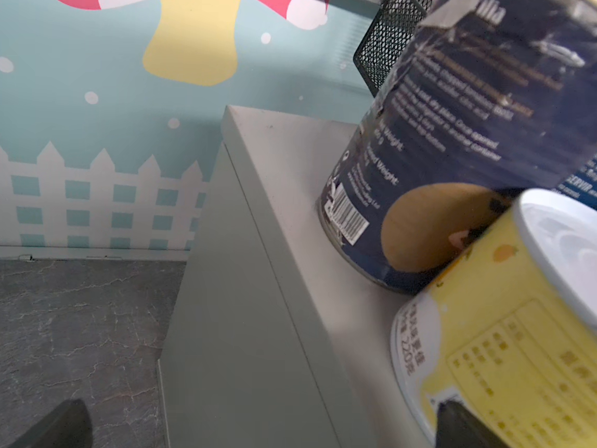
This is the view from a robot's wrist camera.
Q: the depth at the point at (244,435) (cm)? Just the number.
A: 19.7
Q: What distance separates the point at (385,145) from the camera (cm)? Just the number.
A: 13.8
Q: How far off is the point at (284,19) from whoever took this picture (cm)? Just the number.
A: 39.8
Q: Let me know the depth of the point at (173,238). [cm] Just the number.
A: 56.3
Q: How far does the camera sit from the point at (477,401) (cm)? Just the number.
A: 10.6
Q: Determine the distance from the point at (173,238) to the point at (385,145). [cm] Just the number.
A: 49.2
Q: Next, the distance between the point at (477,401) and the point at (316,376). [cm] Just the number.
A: 5.3
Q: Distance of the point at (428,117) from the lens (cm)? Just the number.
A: 12.4
